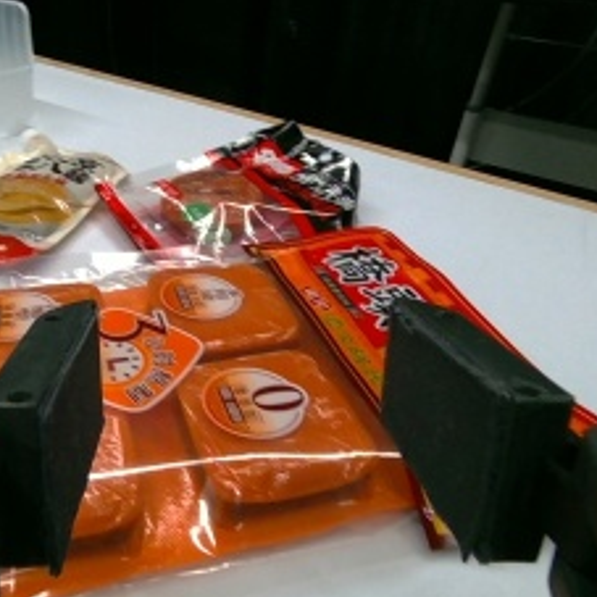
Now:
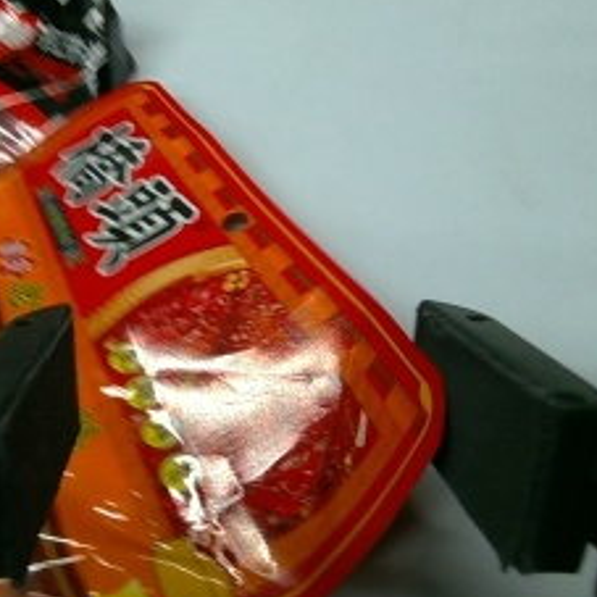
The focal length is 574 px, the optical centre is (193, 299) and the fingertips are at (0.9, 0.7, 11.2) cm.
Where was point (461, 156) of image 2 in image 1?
[593, 345]
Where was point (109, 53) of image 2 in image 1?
[354, 204]
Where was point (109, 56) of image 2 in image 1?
[354, 205]
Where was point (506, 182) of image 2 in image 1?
out of view
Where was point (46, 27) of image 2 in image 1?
[307, 171]
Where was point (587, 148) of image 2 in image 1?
out of view
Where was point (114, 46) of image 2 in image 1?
[357, 201]
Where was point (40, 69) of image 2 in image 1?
[302, 194]
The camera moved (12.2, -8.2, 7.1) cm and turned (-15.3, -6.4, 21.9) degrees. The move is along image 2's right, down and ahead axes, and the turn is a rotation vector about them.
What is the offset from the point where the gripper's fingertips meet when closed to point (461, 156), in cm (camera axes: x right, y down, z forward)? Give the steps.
In image 1: (593, 345)
Lens distortion: small
Corrected for the turn = (593, 345) rotated by (15.3, 6.4, -21.9) degrees = (676, 0)
Parallax in x = 676 - 461 = 215 px
Pixels from centre = 676 - 193 = 483 px
Depth = (focal length × move right - pixels from centre × move ahead) / parallax = (574 × 12.2 - 483 × 7.1) / 215 = (7002.8 - 3429.3) / 215 = 3573.5 / 215 = 16.6 cm
Right of the camera = (x - centre x) × depth / focal length = (461 - 193) × 16.6 / 574 = 7.8 cm
Down from the camera = (y - centre y) × depth / focal length = (156 - 299) × 16.6 / 574 = -4.1 cm
From the fingertips = (right, down, depth) - fingertips = (7.8, -4.1, 16.6) - (0.9, 0.7, 11.2) = (6.9, -4.8, 5.4) cm
Would the fingertips close on that exact spot? no
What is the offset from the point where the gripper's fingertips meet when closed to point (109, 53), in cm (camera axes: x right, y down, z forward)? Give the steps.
In image 1: (354, 204)
Lens distortion: small
Corrected for the turn = (354, 204) rotated by (15.3, 6.4, -21.9) degrees = (359, -45)
Parallax in x = 359 - 109 = 250 px
Pixels from centre = 359 - 193 = 166 px
Depth = (focal length × move right - pixels from centre × move ahead) / parallax = (574 × 12.2 - 166 × 7.1) / 250 = (7002.8 - 1178.6) / 250 = 5824.2 / 250 = 23.3 cm
Right of the camera = (x - centre x) × depth / focal length = (109 - 193) × 23.3 / 574 = -3.4 cm
Down from the camera = (y - centre y) × depth / focal length = (53 - 299) × 23.3 / 574 = -10.0 cm
From the fingertips = (right, down, depth) - fingertips = (-3.4, -10.0, 23.3) - (0.9, 0.7, 11.2) = (-4.3, -10.7, 12.1) cm
Would the fingertips close on that exact spot? no
